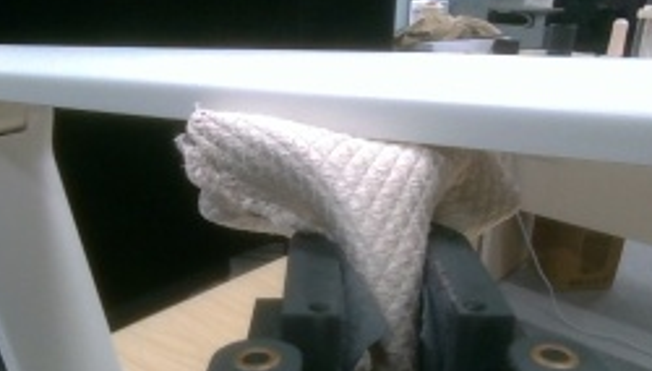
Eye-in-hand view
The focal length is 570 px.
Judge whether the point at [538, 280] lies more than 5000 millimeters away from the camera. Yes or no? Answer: No
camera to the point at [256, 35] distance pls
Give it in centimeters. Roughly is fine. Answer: 151 centimeters
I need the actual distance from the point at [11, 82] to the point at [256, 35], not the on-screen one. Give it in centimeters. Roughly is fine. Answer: 141 centimeters
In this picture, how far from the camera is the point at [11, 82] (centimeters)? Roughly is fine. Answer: 16 centimeters
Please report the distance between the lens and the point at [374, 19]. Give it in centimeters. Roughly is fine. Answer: 145 centimeters
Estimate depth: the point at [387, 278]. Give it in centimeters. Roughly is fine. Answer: 9 centimeters
